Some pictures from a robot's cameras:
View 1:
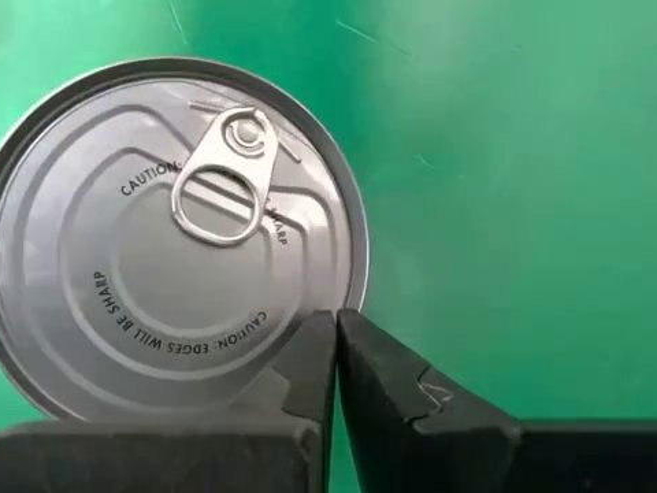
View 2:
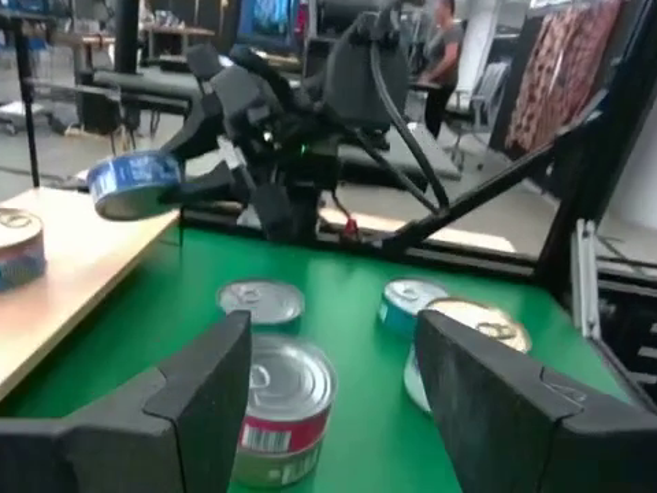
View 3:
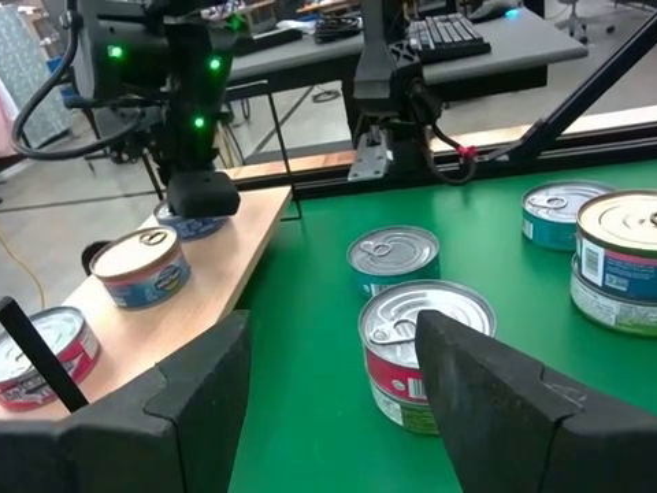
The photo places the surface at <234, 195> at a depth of 415 millimetres.
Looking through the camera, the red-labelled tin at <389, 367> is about 269 millimetres away.
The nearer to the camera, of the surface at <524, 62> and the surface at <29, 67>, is the surface at <524, 62>.
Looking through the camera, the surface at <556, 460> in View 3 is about 60 millimetres away.
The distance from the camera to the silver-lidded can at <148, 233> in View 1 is 109 millimetres.
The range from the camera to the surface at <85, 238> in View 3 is 2782 millimetres.
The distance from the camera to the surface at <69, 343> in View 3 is 320 millimetres.
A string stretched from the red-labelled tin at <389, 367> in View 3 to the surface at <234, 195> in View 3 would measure 227 millimetres.
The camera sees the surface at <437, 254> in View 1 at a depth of 145 millimetres.
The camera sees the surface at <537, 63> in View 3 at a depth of 804 millimetres.
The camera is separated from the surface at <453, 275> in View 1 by 143 millimetres.
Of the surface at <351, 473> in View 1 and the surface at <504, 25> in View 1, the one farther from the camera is the surface at <504, 25> in View 1.
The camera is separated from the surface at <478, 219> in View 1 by 148 millimetres.
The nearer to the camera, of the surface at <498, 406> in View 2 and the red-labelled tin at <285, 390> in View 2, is the surface at <498, 406> in View 2.
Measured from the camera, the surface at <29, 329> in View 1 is 101 millimetres away.
